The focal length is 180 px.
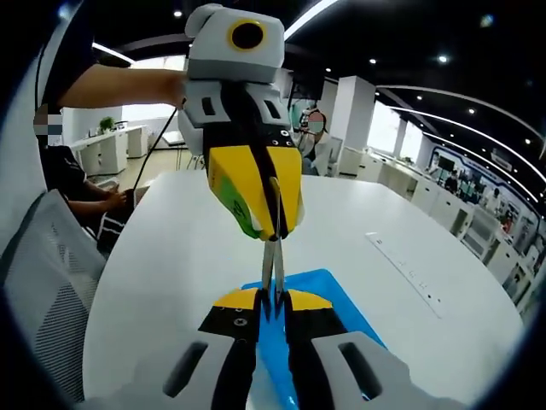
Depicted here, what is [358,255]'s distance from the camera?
0.35m

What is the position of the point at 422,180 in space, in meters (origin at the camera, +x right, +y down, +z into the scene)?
(2.119, -0.400, 1.909)

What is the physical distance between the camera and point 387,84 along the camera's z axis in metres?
2.95

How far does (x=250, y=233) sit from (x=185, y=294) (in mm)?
198

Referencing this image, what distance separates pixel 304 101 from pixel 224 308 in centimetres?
211.0

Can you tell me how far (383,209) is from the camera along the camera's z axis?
2.015 ft

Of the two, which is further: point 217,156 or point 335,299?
point 335,299

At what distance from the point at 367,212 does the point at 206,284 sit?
21.14 inches

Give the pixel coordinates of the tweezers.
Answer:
(269,260)

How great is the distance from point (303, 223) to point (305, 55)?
4410 millimetres

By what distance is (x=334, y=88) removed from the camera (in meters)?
3.94

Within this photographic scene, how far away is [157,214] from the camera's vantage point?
0.35m

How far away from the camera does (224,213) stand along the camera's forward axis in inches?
16.11

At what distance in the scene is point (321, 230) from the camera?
1.371 feet

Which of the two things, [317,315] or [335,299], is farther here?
[335,299]

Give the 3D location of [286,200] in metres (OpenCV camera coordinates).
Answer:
(0.006, -0.004, 0.086)

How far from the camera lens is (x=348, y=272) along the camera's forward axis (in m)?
0.30

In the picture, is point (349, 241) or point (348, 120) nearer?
point (349, 241)
